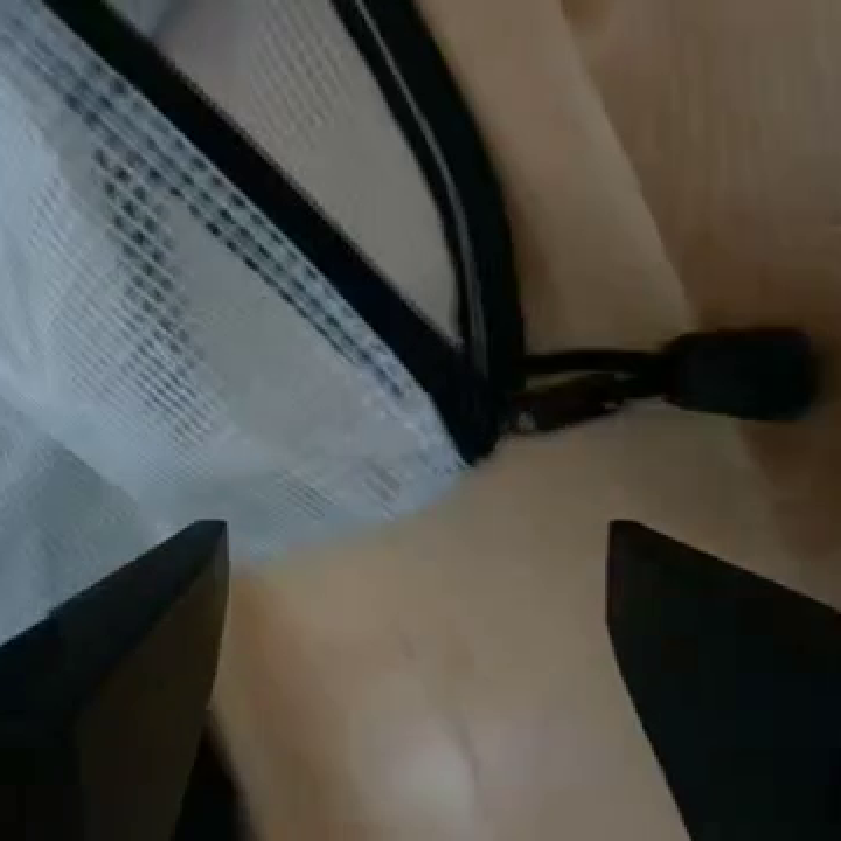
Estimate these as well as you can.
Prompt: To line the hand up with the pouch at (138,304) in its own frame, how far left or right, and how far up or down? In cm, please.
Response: You'd move 4.0 centimetres to the left and 3.3 centimetres up.

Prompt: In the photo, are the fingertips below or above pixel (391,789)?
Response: In the photo, the fingertips are above pixel (391,789).

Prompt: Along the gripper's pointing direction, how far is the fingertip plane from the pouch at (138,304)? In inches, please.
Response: The pouch at (138,304): 0.9 inches.

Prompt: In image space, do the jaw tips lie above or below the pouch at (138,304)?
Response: In the photo, the jaw tips are below the pouch at (138,304).

